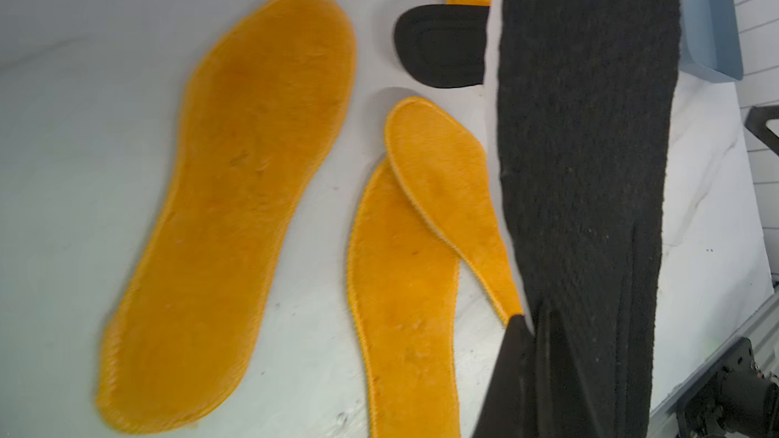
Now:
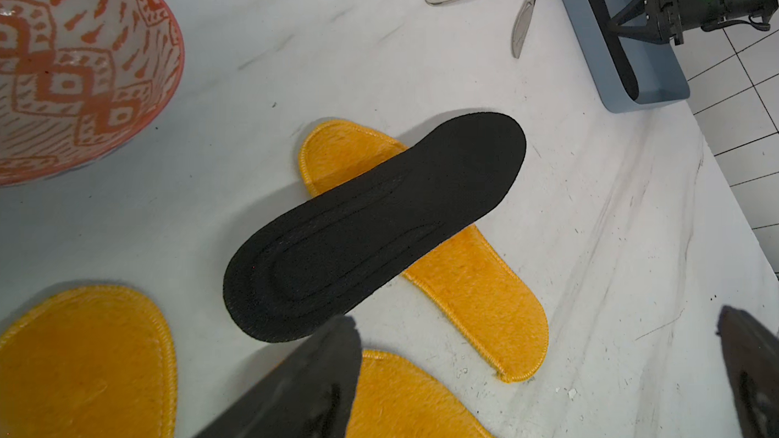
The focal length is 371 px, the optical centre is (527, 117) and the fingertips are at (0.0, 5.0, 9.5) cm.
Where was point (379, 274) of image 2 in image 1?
[480, 76]
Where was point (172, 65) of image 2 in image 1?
out of view
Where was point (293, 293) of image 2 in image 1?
[430, 58]
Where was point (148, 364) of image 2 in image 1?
[344, 55]
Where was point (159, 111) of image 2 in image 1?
out of view
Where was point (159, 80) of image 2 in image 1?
out of view
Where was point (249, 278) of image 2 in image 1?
[405, 35]
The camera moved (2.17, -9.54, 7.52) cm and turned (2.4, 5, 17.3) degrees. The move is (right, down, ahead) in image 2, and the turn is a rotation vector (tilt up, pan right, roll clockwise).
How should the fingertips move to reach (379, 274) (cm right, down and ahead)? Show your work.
Same point in image 1: (480, 76)
Lens distortion: small, but non-square pixels can throw off triangulation
Estimated depth ≈ 23.9 cm
Right of the camera ≈ -9.7 cm
Down from the camera ≈ 9.5 cm
From the fingertips = (right, down, depth) − fingertips = (-9.7, 9.5, 23.9) − (0.0, 5.0, 9.5) = (-9.7, 4.5, 14.4) cm
Between the fingers? no
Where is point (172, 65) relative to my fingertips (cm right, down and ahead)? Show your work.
Same point in image 1: out of view, so can't triangulate
Estimated depth ≈ 18.0 cm
Right of the camera ≈ -17.4 cm
Down from the camera ≈ -2.4 cm
From the fingertips = (right, down, depth) − fingertips = (-17.4, -2.4, 18.0) − (0.0, 5.0, 9.5) = (-17.4, -7.4, 8.5) cm
Between the fingers? no
